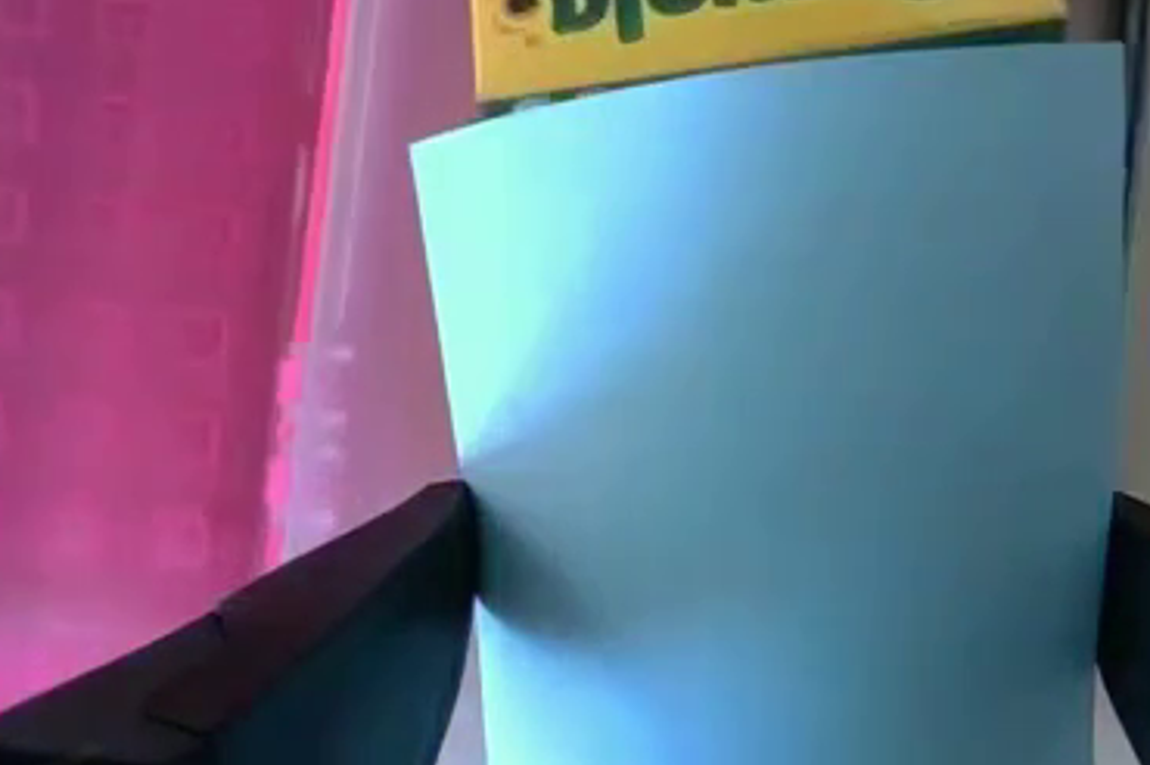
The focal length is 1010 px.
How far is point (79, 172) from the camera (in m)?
0.17
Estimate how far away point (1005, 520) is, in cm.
8.7
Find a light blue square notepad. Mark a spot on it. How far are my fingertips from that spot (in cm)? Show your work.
Where the fingertips would meet: pixel (801, 541), depth ≈ 11.0 cm
Light blue square notepad: pixel (778, 464), depth ≈ 8.1 cm
Ahead = object depth − fingertip depth = 8.1 − 11.0 = -2.9 cm
Right of the fingertips ≈ -0.4 cm
Down from the fingertips ≈ -1.1 cm
Distance = √(ahead² + right² + down²) = √((-2.9)² + (-0.4)² + (-1.1)²) = 3.1 cm
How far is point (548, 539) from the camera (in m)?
0.09
